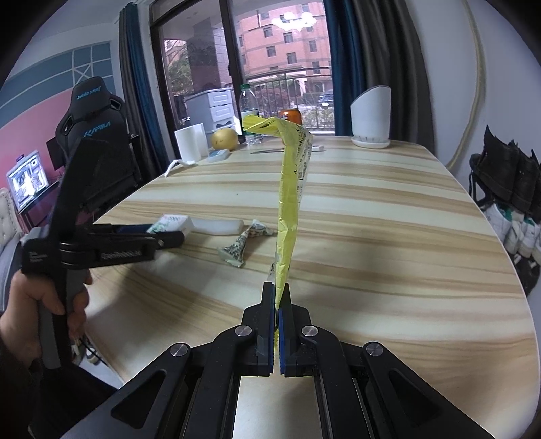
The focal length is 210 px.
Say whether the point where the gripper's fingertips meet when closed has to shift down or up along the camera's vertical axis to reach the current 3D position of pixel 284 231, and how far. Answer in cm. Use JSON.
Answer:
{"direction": "up", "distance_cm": 3.8}

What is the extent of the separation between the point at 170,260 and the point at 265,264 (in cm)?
11.6

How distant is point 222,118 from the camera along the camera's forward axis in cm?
201.1

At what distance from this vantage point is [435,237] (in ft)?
0.617

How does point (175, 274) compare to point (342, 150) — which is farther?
point (342, 150)

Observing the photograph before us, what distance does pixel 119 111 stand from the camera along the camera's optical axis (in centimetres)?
91.1

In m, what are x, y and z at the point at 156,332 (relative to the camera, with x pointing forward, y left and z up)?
(0.143, 0.103, -0.084)

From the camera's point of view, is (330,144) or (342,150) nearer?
(342,150)

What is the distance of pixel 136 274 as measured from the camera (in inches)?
8.13

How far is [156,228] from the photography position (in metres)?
0.211

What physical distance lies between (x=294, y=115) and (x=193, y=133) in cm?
30.6

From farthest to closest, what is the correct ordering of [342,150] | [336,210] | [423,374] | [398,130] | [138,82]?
[138,82]
[398,130]
[342,150]
[336,210]
[423,374]

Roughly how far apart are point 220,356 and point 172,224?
0.184 metres

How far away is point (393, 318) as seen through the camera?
0.423 feet

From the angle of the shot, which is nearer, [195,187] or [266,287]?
[266,287]

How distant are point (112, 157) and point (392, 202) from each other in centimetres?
155.4

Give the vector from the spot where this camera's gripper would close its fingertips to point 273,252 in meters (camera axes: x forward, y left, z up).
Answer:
(0.081, 0.004, 0.019)

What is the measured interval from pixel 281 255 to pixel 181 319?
4.62 inches

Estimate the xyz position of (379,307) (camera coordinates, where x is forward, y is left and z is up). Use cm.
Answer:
(14.0, -7.9, -5.6)

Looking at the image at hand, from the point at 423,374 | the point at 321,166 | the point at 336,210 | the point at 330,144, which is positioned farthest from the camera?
the point at 330,144

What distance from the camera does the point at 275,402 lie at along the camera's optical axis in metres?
0.096

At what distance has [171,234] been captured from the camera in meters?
0.199

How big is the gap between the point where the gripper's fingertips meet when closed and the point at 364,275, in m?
0.085

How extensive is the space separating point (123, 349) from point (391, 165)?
20.24 inches

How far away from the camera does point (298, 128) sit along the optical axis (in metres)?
0.099

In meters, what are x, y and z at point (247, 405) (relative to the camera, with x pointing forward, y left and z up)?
(0.095, 0.018, -0.105)

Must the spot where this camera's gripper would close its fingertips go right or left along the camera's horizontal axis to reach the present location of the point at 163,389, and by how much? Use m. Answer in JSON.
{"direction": "left", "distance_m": 0.037}
